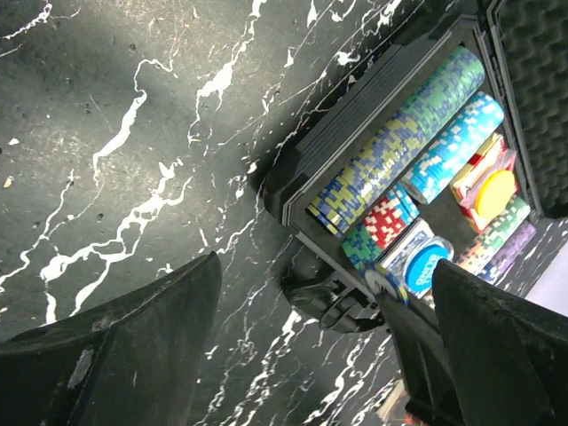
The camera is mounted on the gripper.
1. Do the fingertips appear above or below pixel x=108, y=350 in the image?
above
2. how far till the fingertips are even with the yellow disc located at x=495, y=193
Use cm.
16.3 centimeters
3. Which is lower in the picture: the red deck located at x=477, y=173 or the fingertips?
the fingertips
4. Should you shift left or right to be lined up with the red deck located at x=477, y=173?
right
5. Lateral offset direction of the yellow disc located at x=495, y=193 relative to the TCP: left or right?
right
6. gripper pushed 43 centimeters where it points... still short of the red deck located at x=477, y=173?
no
